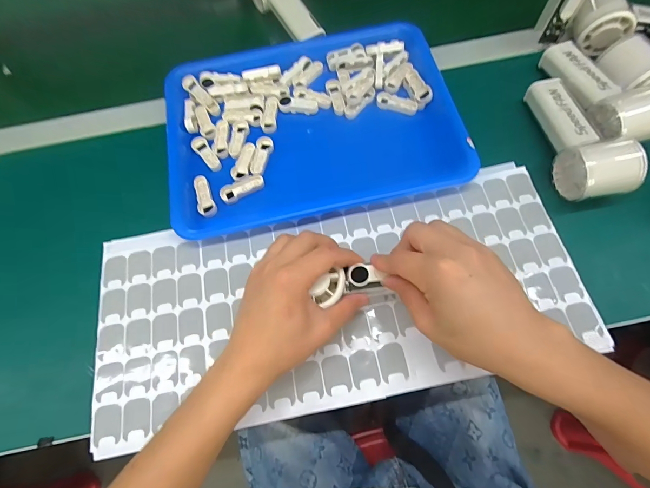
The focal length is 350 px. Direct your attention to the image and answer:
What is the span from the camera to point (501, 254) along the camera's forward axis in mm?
357

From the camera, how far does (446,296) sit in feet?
0.743

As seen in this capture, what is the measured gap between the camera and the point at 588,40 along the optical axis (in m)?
0.432

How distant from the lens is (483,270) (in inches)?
9.01

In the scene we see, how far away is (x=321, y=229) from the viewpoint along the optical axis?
1.236ft

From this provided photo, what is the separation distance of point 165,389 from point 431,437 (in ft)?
1.107

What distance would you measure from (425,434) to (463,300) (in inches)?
12.75

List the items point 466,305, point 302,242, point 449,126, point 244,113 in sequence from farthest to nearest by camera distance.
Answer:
point 244,113 → point 449,126 → point 302,242 → point 466,305

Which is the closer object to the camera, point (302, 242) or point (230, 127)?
point (302, 242)

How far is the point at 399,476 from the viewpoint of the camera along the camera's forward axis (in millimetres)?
439

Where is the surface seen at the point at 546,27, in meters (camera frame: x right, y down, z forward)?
(0.281, -0.275, 0.441)

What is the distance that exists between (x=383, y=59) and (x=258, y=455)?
1.770ft

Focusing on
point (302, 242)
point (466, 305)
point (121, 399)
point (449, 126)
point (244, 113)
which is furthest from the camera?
point (244, 113)

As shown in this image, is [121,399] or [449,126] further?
[449,126]

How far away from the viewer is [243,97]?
444mm

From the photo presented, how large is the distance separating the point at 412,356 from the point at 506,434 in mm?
231

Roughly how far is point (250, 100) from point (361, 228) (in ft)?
0.717

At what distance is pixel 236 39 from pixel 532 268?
37.22 inches

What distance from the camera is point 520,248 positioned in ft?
1.170

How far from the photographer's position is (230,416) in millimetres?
243

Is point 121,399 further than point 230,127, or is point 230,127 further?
point 230,127

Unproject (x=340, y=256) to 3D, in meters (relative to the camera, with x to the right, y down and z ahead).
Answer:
(0.013, 0.010, 0.279)

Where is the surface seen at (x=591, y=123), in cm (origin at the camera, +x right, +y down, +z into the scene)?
(29.0, -13.1, 37.9)
